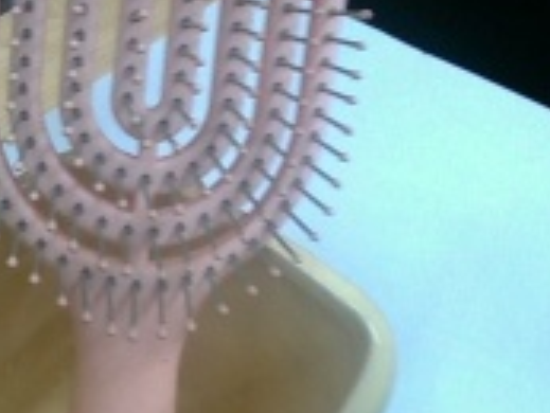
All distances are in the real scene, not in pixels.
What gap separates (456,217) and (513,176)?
5.6 cm

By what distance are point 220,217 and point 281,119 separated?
1.5cm

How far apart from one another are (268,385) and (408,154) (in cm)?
22.9

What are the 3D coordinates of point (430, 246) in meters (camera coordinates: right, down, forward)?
(0.068, 0.018, 0.327)

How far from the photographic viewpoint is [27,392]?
0.624 ft

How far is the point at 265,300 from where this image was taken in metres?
0.153

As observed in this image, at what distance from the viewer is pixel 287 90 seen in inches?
3.60

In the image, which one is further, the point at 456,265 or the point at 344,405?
the point at 456,265

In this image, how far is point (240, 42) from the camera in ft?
0.287

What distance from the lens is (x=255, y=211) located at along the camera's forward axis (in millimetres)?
95

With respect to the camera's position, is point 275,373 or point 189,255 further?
point 275,373

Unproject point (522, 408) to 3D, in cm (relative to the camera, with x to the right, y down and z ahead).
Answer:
(9.1, 7.5, 27.7)

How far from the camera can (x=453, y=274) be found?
31.8 cm

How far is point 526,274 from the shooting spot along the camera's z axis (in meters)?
0.331

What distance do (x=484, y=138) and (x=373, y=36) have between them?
102 mm

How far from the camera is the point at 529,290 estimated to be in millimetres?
324

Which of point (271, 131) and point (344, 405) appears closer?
point (271, 131)

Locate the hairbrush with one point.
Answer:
(170, 90)
